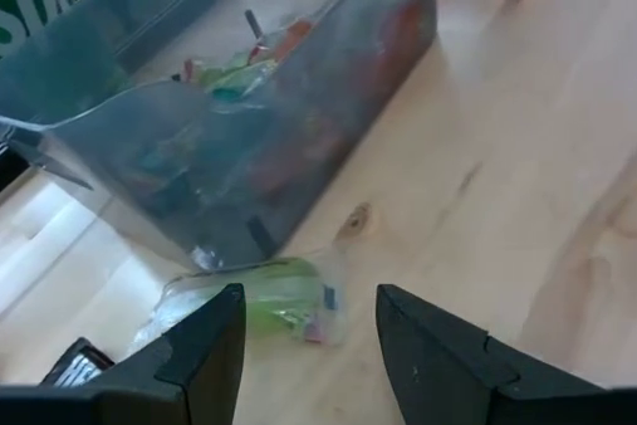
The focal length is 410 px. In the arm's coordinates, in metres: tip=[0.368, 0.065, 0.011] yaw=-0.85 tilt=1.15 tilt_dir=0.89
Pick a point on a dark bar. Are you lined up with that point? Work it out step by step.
Dark bar: at (76, 362)
Going straight down, the gripper lands at: (332, 337)
Offset right in the image: about -0.094 m
Offset up in the image: about 0.005 m (measured in the arm's xy plane; from this camera angle, the point appears below the landing spot)
Image right, in the arm's axes = (cos(yaw), sin(yaw)) = (cos(-0.85), sin(-0.85)) = (0.660, -0.751)
Image up, in the arm's axes = (-sin(yaw), cos(yaw)) = (0.751, 0.660)
Move = offset right * image right + offset up * image up = -0.094 * (0.660, -0.751) + 0.005 * (0.751, 0.660) = (-0.058, 0.074) m
Goal = tip + move = (0.368, 0.065) + (-0.058, 0.074) = (0.310, 0.139) m
Length of the move = sqrt((-0.058)^2 + 0.074^2) = 0.094 m
Lined up (within 0.02 m)? 0.094 >= 0.02, so no
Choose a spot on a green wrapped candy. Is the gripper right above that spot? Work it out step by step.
Green wrapped candy: at (260, 302)
Going straight down, the gripper lands at: (332, 337)
Offset right in the image: about -0.021 m
Offset up in the image: about 0.013 m
Image right, in the arm's axes = (cos(yaw), sin(yaw)) = (cos(-0.85), sin(-0.85)) = (0.660, -0.751)
Image up, in the arm's axes = (-sin(yaw), cos(yaw)) = (0.751, 0.660)
Move = offset right * image right + offset up * image up = -0.021 * (0.660, -0.751) + 0.013 * (0.751, 0.660) = (-0.004, 0.024) m
Goal = tip + move = (0.368, 0.065) + (-0.004, 0.024) = (0.364, 0.089) m
Length of the move = sqrt((-0.004)^2 + 0.024^2) = 0.024 m
Lined up (within 0.02 m)? 0.024 >= 0.02, so no
